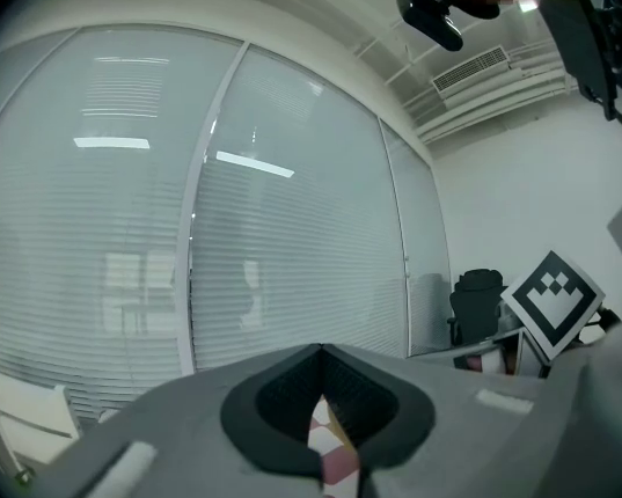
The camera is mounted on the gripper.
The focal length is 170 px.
**Question:** Could you check if the spot at (421,195) is closer to the camera than 310 centimeters?
**Answer:** yes

**Question:** Has the spot at (291,300) got more than 91 centimeters of space between it and the camera?
**Answer:** no

**Question:** Tell me the distance from the viewpoint to the spot at (405,268). I need it in centimeters.
**Answer:** 94.7 centimeters

**Question:** What's the camera's distance to the spot at (184,383) in centimeters?
**Answer:** 5.6 centimeters

**Question:** Estimate the distance between the camera and the spot at (455,234). I need it in centimeters.
**Answer:** 154.7 centimeters

